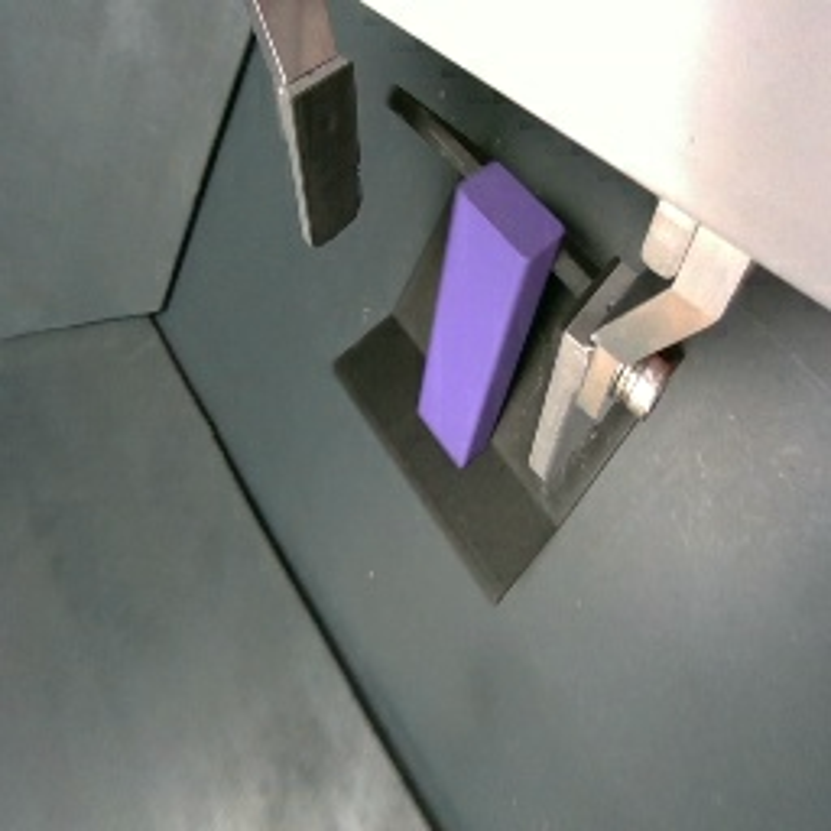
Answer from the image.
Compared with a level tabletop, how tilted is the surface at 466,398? 35°
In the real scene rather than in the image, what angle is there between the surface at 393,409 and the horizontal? 50°
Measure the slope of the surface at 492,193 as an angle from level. 55°
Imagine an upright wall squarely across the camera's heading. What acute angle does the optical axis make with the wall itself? 33°
